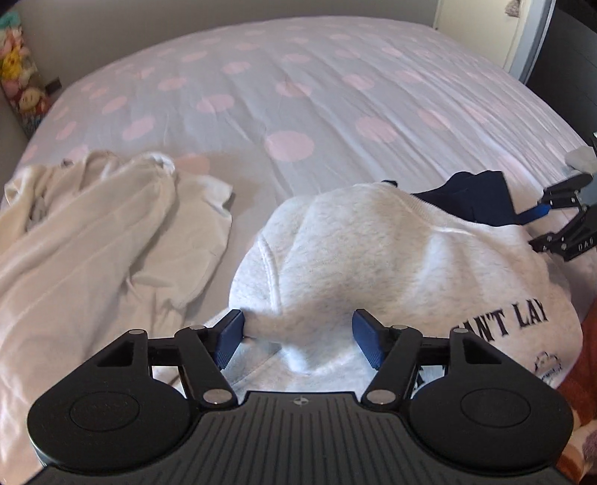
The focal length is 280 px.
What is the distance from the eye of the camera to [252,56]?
52.5cm

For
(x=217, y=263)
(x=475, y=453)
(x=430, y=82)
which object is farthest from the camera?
(x=430, y=82)

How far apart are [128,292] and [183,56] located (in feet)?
2.193

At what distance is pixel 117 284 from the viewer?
221 mm

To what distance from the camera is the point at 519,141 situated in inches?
15.59

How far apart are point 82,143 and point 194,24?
97.5cm

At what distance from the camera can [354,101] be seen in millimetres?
413

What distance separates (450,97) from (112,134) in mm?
664

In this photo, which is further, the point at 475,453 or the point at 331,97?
the point at 331,97

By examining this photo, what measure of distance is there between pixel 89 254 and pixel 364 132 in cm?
37.3

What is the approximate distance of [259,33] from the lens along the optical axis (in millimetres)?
643

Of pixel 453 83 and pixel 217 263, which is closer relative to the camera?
pixel 217 263

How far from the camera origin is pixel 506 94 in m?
0.517

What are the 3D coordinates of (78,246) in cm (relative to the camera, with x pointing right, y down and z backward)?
(-20.4, -0.4, -19.7)

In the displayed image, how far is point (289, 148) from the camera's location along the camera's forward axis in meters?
0.345

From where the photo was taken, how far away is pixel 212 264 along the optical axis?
0.263 metres

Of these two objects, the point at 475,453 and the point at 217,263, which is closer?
the point at 475,453

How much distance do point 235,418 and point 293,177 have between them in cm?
29.3

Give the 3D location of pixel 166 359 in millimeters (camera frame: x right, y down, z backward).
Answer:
(-46, 38, -84)

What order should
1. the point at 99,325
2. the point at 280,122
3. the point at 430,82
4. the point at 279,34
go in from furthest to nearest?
the point at 279,34
the point at 430,82
the point at 280,122
the point at 99,325

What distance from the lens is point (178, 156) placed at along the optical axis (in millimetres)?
343

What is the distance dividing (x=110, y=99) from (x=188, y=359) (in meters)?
0.689

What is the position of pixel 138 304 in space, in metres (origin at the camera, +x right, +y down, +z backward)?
(-0.153, 0.052, -0.229)
